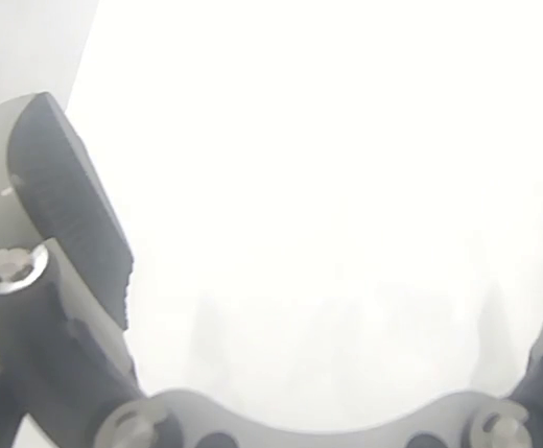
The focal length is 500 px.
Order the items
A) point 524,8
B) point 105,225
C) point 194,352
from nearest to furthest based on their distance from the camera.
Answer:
point 105,225 → point 194,352 → point 524,8

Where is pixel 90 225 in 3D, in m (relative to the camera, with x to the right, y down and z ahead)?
(-0.036, 0.000, 0.105)

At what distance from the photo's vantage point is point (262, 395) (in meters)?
0.205

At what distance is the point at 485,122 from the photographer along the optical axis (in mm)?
226

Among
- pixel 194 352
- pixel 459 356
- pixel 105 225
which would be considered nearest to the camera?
pixel 105 225

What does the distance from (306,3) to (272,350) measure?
0.192 metres

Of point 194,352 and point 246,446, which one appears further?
point 194,352

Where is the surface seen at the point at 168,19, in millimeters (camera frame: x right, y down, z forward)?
(-65, -125, 297)

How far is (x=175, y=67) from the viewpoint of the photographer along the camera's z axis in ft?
0.918

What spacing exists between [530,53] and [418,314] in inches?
5.76

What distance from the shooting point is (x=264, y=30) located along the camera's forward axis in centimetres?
27.7

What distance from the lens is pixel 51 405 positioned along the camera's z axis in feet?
0.247

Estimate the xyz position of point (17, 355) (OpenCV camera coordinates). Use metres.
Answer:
(-0.034, 0.017, 0.075)

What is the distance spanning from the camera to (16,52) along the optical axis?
1364mm

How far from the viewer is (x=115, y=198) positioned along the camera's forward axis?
0.254 m

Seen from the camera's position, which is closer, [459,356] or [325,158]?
[459,356]

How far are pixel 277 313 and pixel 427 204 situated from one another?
0.079 m

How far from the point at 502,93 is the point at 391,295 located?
11.4 centimetres

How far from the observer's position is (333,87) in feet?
0.829

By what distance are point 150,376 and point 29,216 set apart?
5.70 inches

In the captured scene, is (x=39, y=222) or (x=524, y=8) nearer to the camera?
(x=39, y=222)

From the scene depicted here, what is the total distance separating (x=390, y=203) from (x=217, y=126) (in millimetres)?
98

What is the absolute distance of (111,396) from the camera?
7.8 cm
